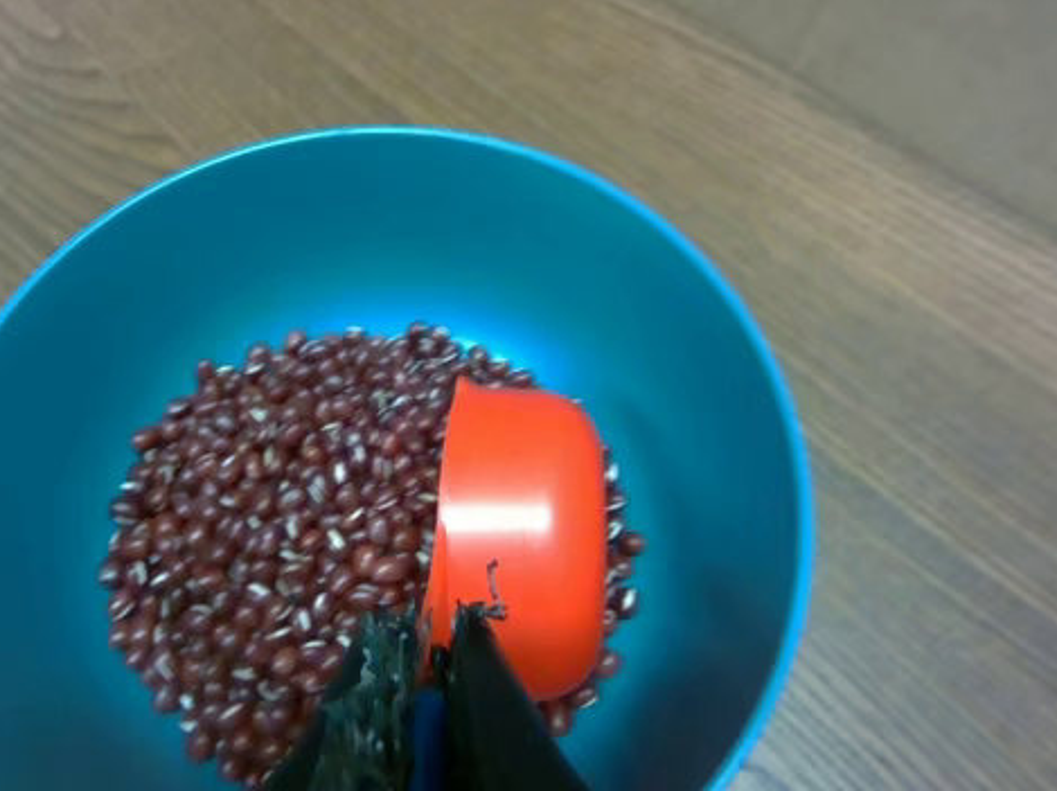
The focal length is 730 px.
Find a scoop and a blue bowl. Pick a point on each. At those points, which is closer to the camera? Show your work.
Scoop: pixel (519, 557), depth ≈ 12.2 cm
Blue bowl: pixel (377, 228), depth ≈ 19.9 cm
Compare the depths: 12.2 < 19.9
Closer: scoop
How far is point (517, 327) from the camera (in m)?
0.209
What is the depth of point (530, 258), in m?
0.193
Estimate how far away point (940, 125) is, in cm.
31.5
